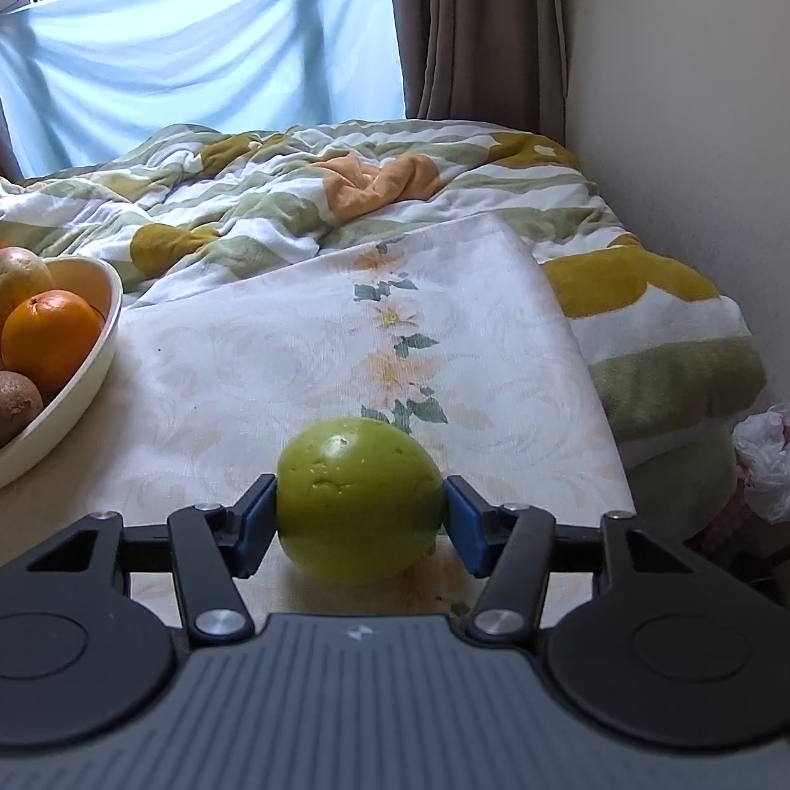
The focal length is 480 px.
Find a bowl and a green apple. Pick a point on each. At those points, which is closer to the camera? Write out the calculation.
Bowl: at (95, 281), depth ≈ 26.1 cm
Green apple: at (359, 491), depth ≈ 11.6 cm
Depths: 11.6 < 26.1
Closer: green apple
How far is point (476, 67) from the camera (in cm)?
104.4
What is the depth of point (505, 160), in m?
0.825
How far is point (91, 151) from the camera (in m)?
1.267
